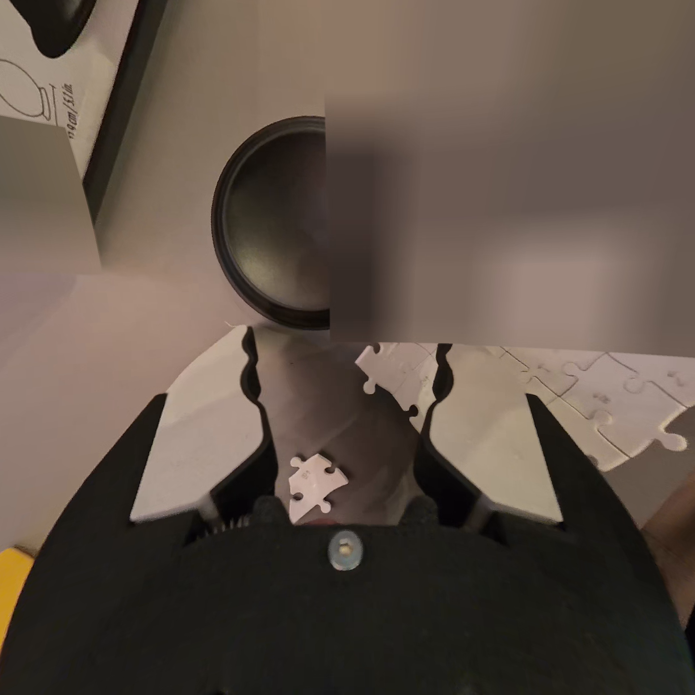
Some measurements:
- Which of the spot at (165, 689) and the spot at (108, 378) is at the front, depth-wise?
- the spot at (165, 689)
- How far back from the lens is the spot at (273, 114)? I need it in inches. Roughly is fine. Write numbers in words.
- five inches
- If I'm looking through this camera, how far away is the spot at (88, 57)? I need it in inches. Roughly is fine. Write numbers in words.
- four inches
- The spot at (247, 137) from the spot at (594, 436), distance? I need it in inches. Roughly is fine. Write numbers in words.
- seven inches
